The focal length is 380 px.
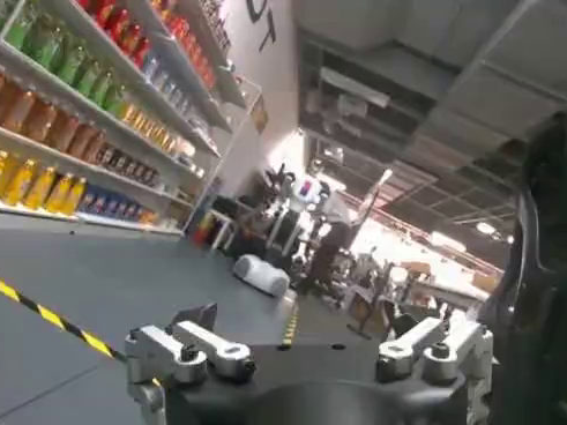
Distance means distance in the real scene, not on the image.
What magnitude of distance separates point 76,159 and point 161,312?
115.8cm

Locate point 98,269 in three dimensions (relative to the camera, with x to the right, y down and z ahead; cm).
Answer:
(-101.3, 31.3, 205.2)

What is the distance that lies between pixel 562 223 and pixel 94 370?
4.043ft

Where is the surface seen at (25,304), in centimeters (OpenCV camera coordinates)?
(-86.6, 30.8, 125.0)

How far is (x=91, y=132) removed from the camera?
238.1cm

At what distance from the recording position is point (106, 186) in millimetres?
2987

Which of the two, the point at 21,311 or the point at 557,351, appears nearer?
the point at 557,351

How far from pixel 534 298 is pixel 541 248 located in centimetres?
10.2

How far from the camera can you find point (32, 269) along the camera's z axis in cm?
157.1

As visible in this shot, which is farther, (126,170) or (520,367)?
(126,170)

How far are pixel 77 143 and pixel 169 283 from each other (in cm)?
106.6

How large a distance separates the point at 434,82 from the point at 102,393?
16.871 ft

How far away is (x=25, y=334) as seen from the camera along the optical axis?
108.1 centimetres

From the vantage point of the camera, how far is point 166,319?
1853mm

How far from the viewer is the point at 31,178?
2.058m

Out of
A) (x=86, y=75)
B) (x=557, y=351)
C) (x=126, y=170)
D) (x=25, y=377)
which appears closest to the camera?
(x=557, y=351)

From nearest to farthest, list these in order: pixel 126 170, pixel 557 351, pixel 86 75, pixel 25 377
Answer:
1. pixel 557 351
2. pixel 25 377
3. pixel 86 75
4. pixel 126 170

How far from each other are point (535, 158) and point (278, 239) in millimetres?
4076

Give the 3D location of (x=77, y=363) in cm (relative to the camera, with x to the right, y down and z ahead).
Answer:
(-59.8, 43.7, 107.9)

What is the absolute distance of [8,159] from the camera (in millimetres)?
1852

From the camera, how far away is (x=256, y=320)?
286.4 centimetres

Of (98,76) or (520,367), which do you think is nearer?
(520,367)

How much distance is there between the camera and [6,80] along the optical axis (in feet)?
5.539
